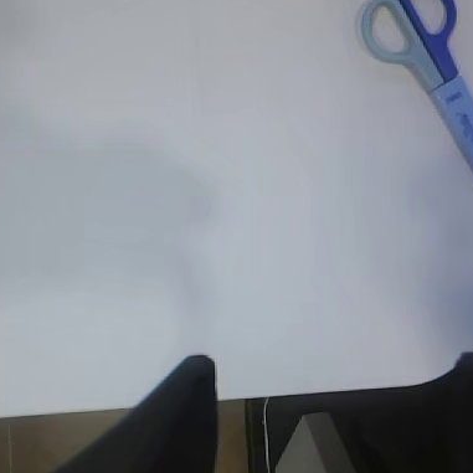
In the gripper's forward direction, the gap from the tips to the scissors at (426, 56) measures 22.7 cm.
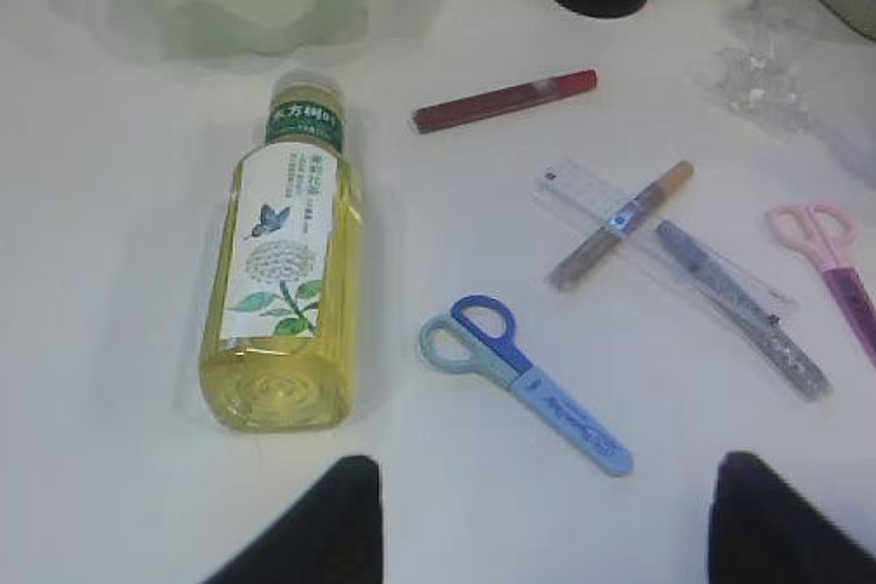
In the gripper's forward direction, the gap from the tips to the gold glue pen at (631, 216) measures 37.5 cm.
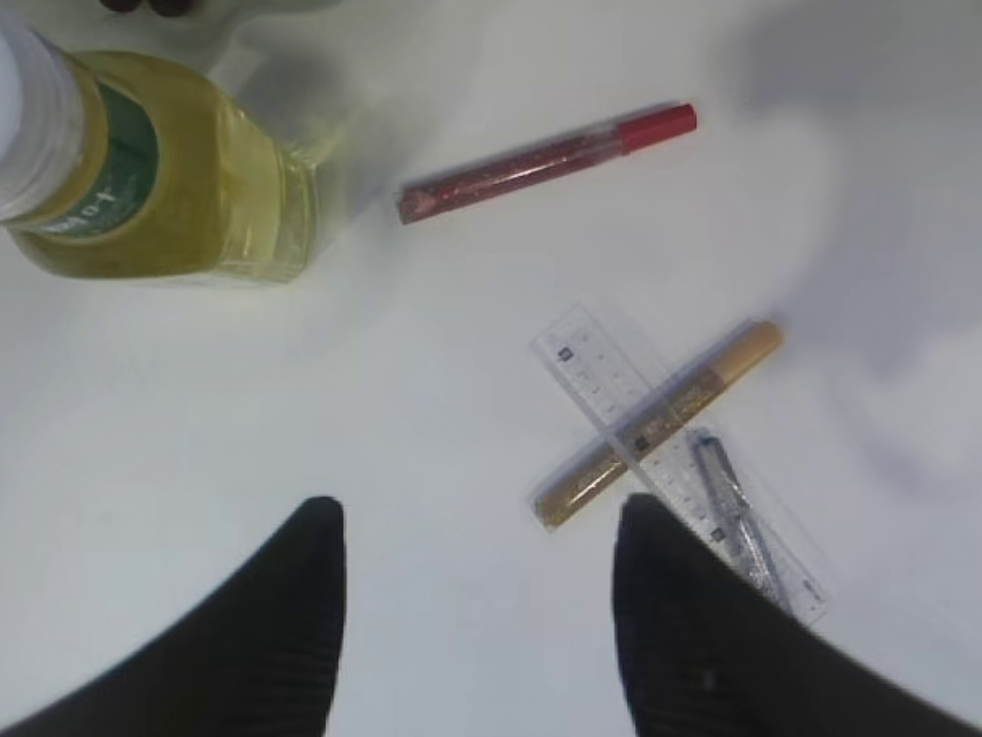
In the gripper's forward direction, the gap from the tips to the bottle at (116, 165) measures 7.7 cm.
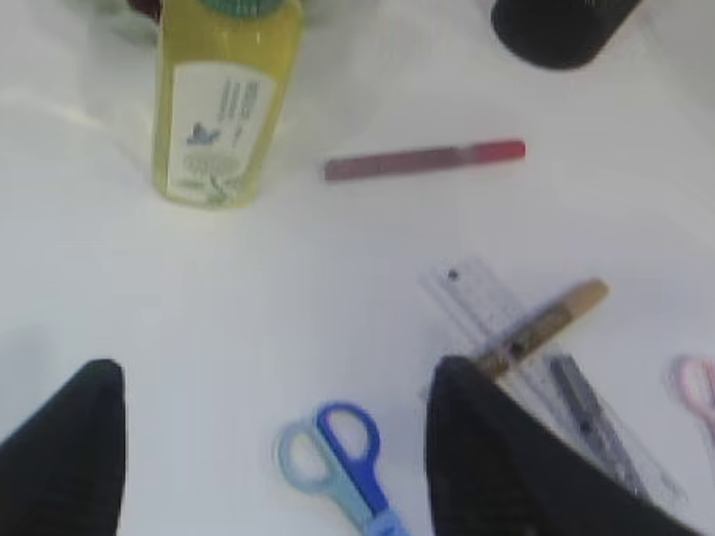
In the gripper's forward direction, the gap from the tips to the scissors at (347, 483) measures 19.1 cm.
